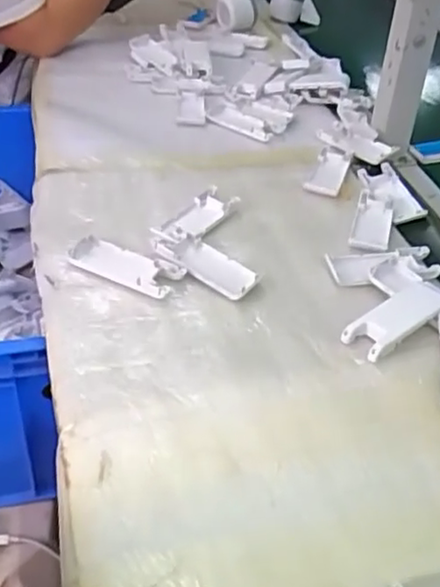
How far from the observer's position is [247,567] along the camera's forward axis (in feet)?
1.29

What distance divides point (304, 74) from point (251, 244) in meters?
0.39

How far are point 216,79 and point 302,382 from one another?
0.56 meters

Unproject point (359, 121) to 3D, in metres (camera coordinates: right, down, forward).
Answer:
(0.185, -0.227, 0.844)

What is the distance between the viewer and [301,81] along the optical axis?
896mm

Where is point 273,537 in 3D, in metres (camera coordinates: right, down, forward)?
(0.033, 0.150, 0.410)

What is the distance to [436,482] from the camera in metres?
0.44

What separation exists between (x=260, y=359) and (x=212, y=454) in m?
0.10

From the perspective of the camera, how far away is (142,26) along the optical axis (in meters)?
1.11

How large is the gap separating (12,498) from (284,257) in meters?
0.39

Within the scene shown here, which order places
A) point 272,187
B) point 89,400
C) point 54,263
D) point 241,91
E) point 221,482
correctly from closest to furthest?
point 221,482 < point 89,400 < point 54,263 < point 272,187 < point 241,91

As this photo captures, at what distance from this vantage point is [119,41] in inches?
39.82

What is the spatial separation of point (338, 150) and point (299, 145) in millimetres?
49

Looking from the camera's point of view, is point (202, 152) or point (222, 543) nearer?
point (222, 543)

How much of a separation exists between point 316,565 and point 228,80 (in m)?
0.70

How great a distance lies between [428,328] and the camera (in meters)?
0.55

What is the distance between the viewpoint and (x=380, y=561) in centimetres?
39.8

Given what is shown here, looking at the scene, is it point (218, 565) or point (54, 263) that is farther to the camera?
point (54, 263)

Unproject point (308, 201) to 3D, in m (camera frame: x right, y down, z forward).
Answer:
(0.096, -0.099, 0.700)

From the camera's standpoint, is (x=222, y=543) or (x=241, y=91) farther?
(x=241, y=91)

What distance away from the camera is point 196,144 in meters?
0.80

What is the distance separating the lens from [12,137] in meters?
0.95

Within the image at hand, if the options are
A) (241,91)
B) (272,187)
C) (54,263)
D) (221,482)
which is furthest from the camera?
(241,91)
